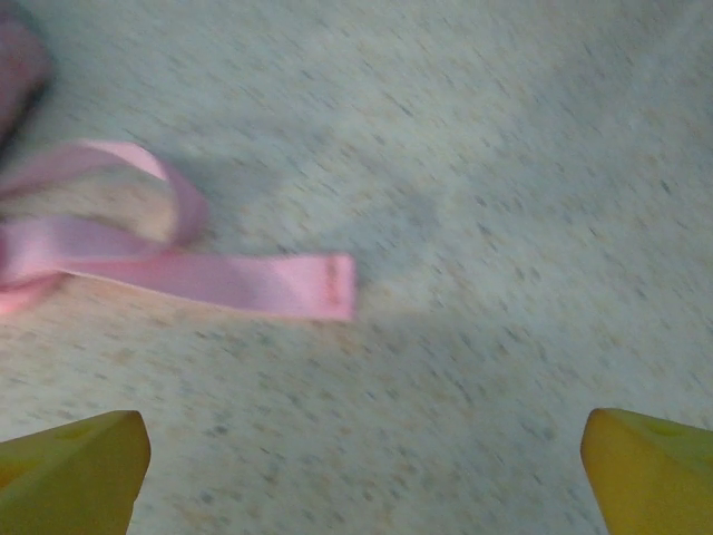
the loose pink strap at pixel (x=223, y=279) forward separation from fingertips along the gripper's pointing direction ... 0.084 m
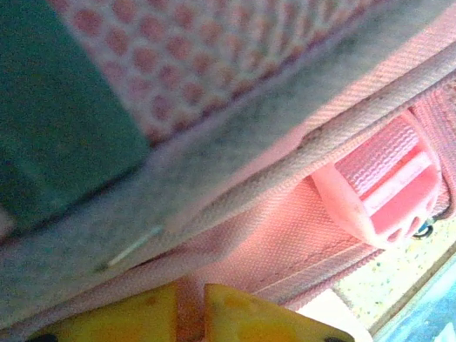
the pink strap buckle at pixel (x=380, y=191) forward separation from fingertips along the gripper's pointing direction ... 0.006 m
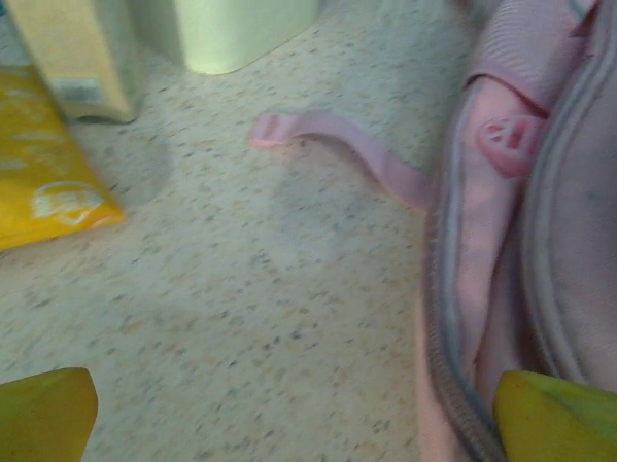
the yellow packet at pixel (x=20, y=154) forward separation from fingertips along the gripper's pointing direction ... 0.093 m
